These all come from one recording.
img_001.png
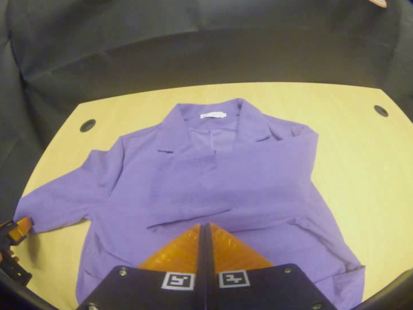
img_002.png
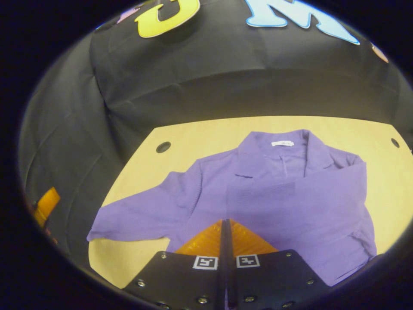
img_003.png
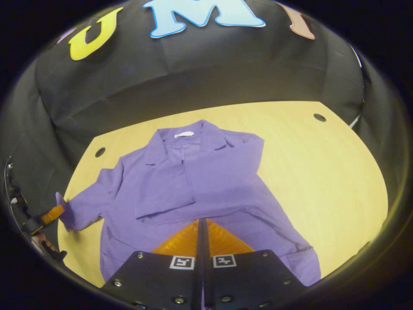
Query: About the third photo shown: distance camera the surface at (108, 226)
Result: roughly 10.7 centimetres
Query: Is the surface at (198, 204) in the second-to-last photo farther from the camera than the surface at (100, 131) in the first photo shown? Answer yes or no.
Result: no
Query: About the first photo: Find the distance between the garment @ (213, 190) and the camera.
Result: roughly 13.1 centimetres
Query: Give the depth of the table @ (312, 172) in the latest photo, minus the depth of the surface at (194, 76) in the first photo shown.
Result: -11.7 centimetres
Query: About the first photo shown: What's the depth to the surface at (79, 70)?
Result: roughly 22.6 centimetres
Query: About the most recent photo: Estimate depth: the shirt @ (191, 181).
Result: roughly 14.1 centimetres
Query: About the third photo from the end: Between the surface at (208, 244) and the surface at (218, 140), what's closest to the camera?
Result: the surface at (208, 244)
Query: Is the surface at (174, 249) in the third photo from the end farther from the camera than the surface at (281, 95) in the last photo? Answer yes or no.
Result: no
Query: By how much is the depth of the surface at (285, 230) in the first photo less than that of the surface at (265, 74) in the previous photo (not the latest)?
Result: 5.5 centimetres
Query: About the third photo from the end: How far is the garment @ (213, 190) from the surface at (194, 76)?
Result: roughly 20.1 centimetres
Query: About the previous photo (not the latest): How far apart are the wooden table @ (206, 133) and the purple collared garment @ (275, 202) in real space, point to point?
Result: roughly 16.5 centimetres
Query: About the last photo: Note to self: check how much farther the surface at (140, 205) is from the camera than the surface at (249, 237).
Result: roughly 3.4 centimetres
